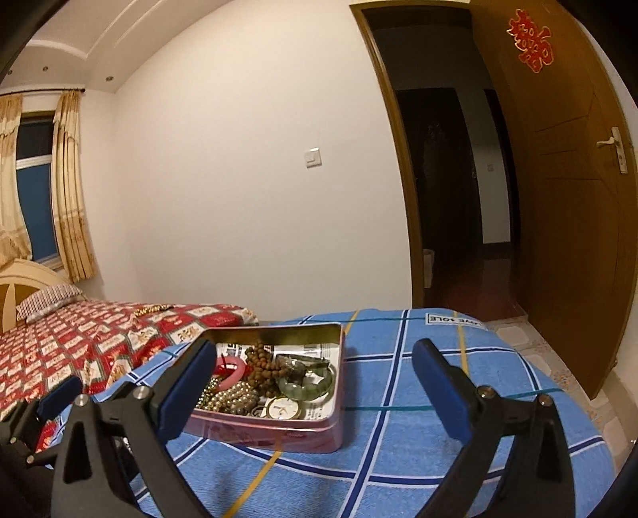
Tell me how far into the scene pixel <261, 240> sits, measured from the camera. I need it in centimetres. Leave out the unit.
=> 142.4
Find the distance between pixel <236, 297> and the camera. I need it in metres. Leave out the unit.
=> 1.603
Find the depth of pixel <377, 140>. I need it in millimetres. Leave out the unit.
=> 1083
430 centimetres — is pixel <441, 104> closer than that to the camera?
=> Yes.
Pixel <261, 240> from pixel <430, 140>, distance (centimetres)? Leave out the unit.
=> 225.1
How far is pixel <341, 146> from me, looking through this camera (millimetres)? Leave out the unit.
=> 1144
